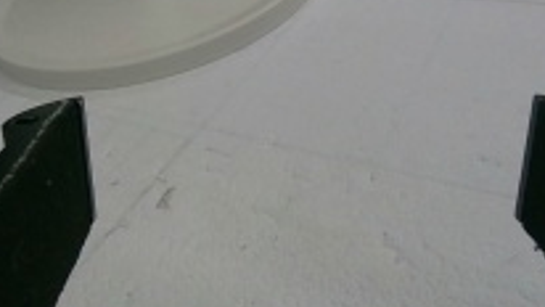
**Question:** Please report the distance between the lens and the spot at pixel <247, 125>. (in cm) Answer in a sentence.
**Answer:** Seen from the camera, the spot at pixel <247, 125> lies at a depth of 23.4 cm.

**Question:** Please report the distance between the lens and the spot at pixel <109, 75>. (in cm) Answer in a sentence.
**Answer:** Seen from the camera, the spot at pixel <109, 75> lies at a depth of 26.9 cm.

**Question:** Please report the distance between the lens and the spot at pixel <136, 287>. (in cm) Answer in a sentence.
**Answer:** Seen from the camera, the spot at pixel <136, 287> lies at a depth of 18.3 cm.

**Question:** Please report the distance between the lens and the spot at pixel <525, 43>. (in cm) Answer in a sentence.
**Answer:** Seen from the camera, the spot at pixel <525, 43> lies at a depth of 24.3 cm.

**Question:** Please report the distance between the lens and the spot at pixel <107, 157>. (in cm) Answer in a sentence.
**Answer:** Seen from the camera, the spot at pixel <107, 157> lies at a depth of 23.4 cm.

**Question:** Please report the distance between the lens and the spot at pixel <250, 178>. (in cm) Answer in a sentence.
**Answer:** Seen from the camera, the spot at pixel <250, 178> lies at a depth of 21.1 cm.

